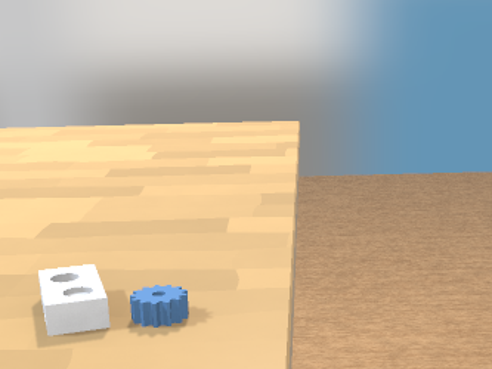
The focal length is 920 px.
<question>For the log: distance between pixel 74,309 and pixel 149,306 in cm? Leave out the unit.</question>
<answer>5</answer>
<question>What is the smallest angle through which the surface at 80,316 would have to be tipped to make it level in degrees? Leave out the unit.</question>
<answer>90</answer>
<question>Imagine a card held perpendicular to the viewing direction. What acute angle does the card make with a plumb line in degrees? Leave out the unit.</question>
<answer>13</answer>
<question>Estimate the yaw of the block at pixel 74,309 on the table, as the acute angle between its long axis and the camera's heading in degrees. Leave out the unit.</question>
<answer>14</answer>
